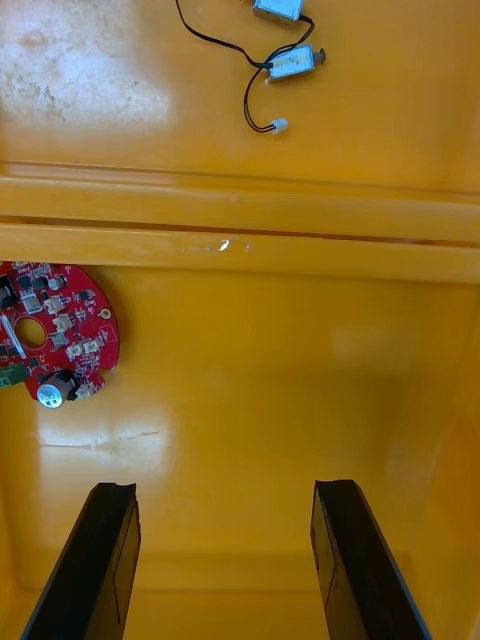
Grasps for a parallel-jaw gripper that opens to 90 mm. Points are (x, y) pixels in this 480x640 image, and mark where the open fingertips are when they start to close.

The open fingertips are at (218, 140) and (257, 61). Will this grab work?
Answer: No

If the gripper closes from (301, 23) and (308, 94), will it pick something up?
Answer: Yes

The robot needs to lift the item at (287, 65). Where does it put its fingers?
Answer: [[272, 104], [314, 22]]

